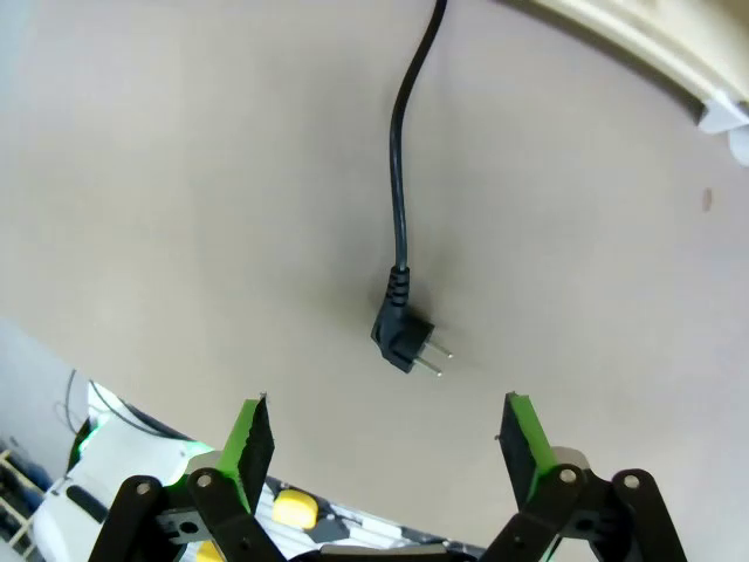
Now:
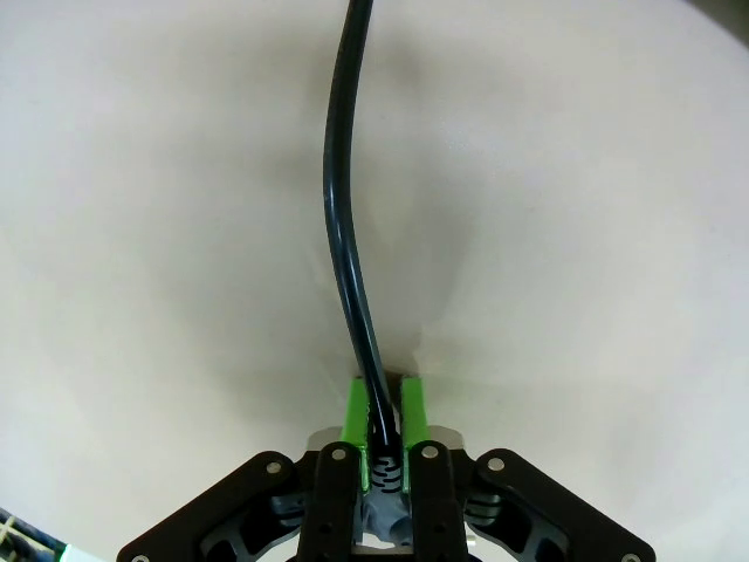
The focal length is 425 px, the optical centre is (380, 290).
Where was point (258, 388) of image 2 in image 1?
[330, 247]
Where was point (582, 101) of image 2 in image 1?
[530, 112]
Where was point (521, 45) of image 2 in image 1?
[500, 81]
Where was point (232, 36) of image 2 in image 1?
[358, 55]
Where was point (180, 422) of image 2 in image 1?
[271, 268]
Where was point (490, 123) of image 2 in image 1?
[479, 118]
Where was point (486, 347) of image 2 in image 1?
[465, 241]
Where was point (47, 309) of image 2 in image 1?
[202, 182]
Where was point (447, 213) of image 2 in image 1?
[452, 160]
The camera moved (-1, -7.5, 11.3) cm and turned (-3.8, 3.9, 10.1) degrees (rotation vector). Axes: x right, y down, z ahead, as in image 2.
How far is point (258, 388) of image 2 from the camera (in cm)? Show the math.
Match in image 1: (330, 247)
Lens distortion: small
Corrected for the turn = (330, 247) rotated by (3.8, -3.9, -10.1) degrees = (291, 230)
Disparity in y = 230 - 388 = -158 px
Pixels from centre = 230 - 290 = -60 px
Depth = (focal length * move down - pixels from centre * move ahead) / disparity = (425 * (-7.5) - (-60) * 11.3) / (-158) = (-3187.5 - (-678)) / (-158) = -2509.5 / (-158) = 15.9 cm
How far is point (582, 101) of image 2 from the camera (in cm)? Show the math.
Match in image 1: (530, 112)
Lens distortion: too large to triangulate
Depth by eye: about 11.4 cm
